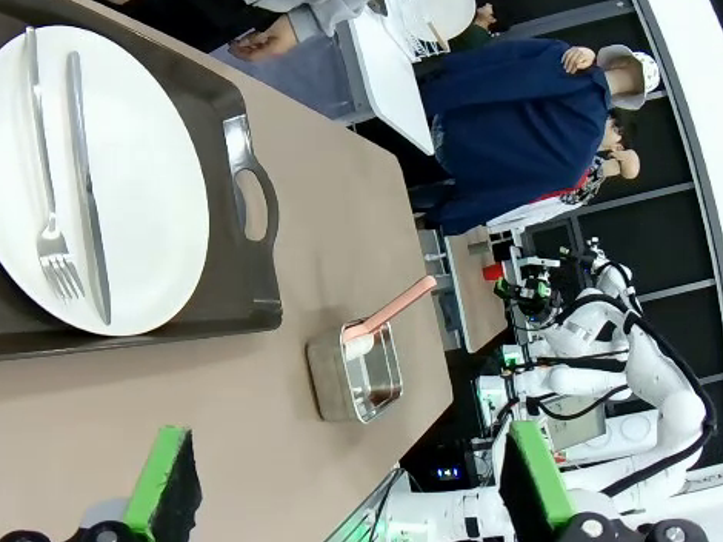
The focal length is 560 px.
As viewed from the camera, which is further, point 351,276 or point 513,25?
point 513,25

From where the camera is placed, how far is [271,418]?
0.580 meters

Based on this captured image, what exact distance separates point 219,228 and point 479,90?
155.6 centimetres

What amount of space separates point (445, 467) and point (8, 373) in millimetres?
2175

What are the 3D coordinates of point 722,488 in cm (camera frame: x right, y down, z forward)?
(301.9, 178.3, 372.6)

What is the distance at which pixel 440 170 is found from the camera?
198.7 centimetres

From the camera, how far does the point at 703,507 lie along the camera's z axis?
3.540m

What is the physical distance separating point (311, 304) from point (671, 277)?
4139 mm

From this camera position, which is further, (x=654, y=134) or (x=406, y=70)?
(x=654, y=134)

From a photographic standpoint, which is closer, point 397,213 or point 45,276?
point 45,276

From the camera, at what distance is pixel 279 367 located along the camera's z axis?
62.0 cm

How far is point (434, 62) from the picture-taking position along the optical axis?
1.950m

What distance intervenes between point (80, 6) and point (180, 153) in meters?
0.168

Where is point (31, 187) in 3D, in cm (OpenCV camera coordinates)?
(-22.9, -6.0, 34.0)

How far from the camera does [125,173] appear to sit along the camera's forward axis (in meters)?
0.437

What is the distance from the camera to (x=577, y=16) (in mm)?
3963

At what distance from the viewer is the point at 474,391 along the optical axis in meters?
2.066

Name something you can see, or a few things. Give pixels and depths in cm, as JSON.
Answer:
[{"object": "table", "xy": [37, 444], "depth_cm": 31.4}, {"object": "plate", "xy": [143, 197], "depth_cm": 45.4}]
